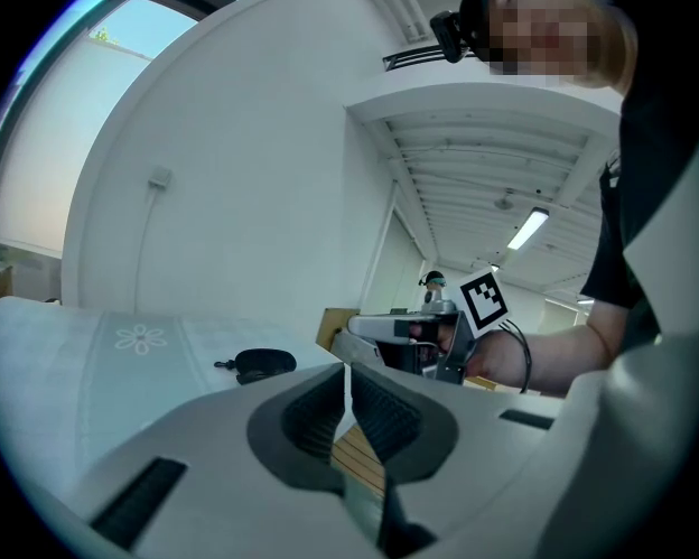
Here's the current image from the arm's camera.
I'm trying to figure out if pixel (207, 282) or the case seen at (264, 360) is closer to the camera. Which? The case seen at (264, 360)
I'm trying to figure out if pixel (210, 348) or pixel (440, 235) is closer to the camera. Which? Pixel (210, 348)
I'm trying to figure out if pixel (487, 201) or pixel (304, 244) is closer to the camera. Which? Pixel (304, 244)
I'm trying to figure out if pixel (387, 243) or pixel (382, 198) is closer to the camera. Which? Pixel (382, 198)
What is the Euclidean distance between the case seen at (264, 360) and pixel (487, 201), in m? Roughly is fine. 2.7m
